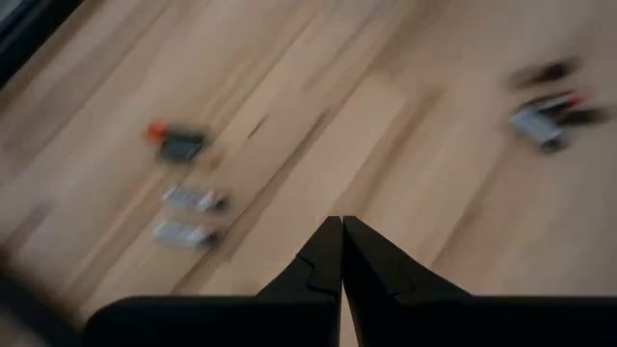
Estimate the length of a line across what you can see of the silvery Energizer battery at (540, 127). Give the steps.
Real size ≈ 2.3 cm
Edges: (532, 139), (547, 118)
Size in pixels = √((547 - 532)² + (139 - 118)²) = 26 px
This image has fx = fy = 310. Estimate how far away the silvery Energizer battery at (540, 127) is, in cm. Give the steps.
Depth = focal length · real size / size in pixels = 310 · 2.3 / 26 = 27.4 cm
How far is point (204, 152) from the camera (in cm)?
26.8
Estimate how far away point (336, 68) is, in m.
0.28
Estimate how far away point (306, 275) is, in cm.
6.4
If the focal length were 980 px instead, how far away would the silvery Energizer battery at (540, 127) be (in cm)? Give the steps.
Depth = focal length · real size / size in pixels = 980 · 2.3 / 26 = 86.7 cm
